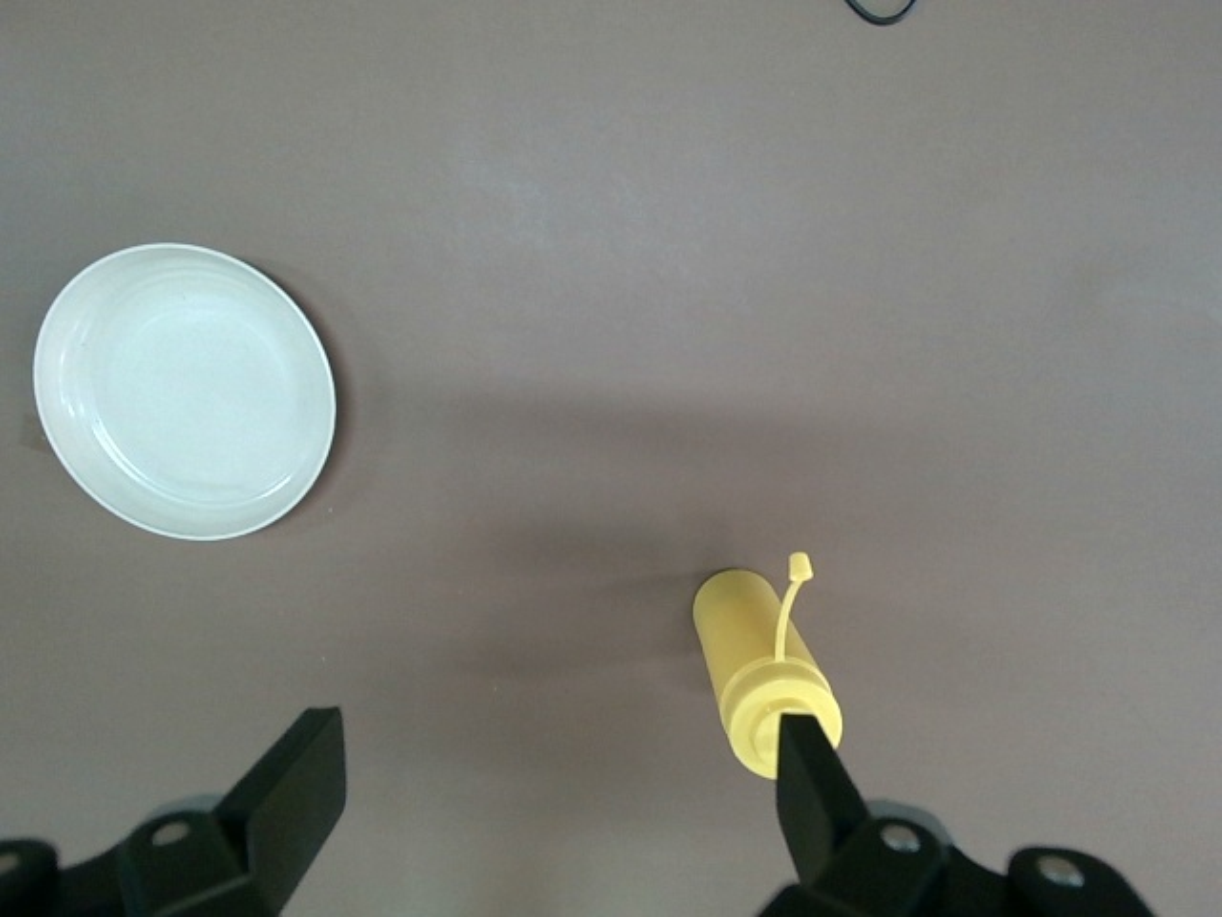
If the image were rotated 180 degrees, which side would the cream-white plate located at [184, 386] be on, right or left? Answer: right
In photo terms, if a rope tied to the cream-white plate located at [184, 386] is pulled leftwards, does the cream-white plate located at [184, 386] move toward the centre or away from the centre? Answer: away from the centre
